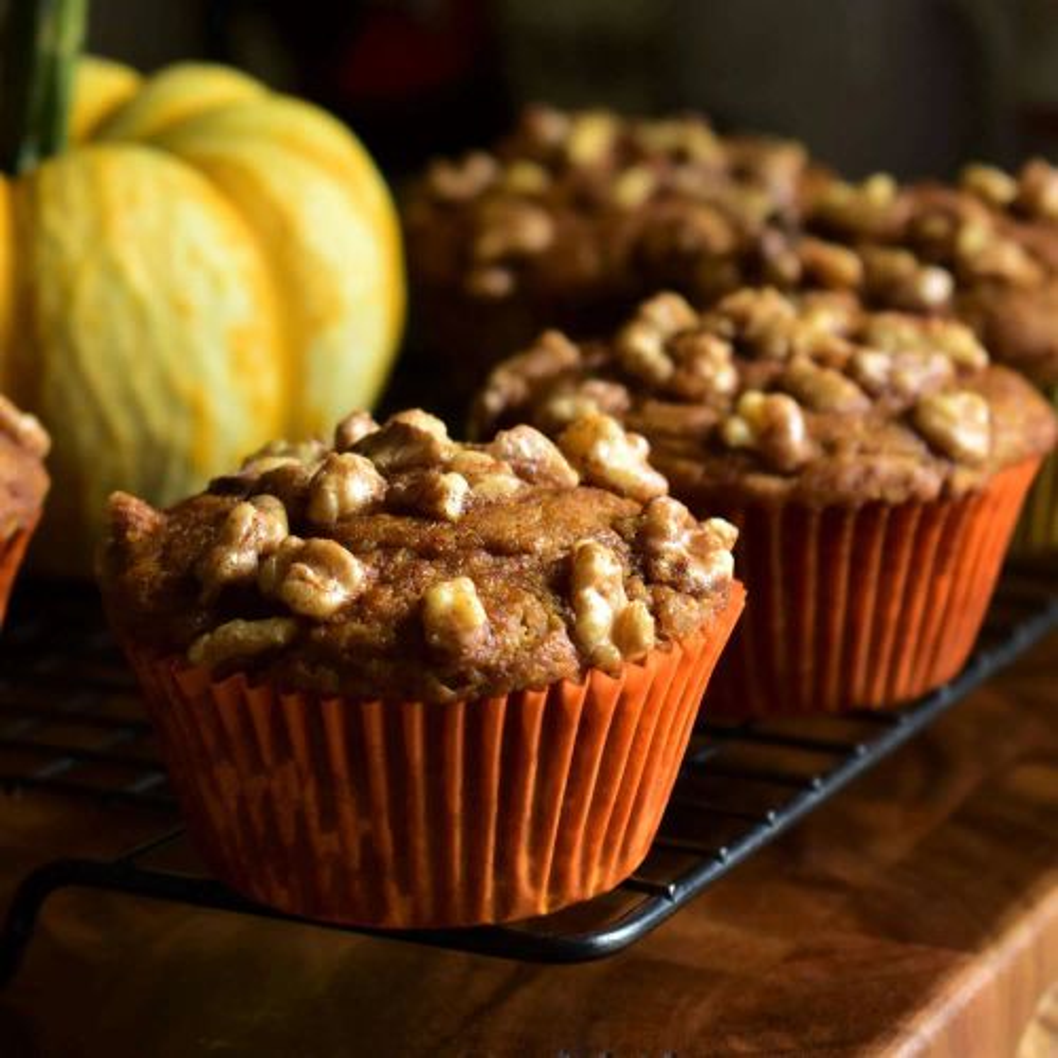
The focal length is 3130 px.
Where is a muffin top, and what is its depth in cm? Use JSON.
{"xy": [417, 563], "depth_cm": 35.9}
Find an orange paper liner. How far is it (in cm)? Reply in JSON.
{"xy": [430, 788], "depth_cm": 35.8}
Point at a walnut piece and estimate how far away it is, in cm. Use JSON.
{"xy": [606, 608], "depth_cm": 35.6}
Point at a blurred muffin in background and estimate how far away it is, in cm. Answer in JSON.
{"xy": [587, 229], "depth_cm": 52.8}
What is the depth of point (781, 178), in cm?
54.1
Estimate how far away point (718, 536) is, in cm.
37.4
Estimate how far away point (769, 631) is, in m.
0.434
